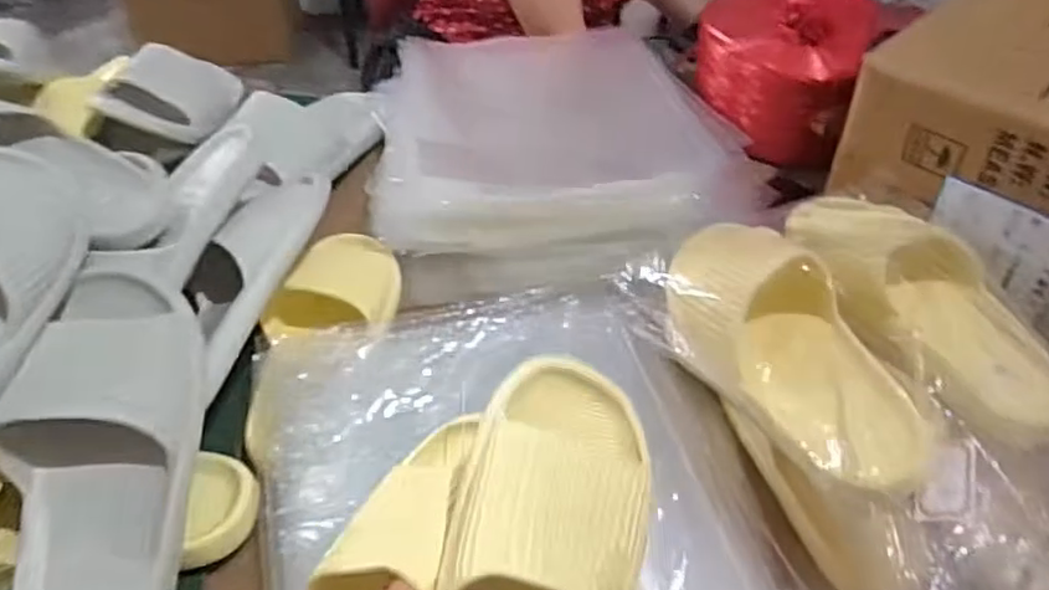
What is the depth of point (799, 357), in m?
0.48
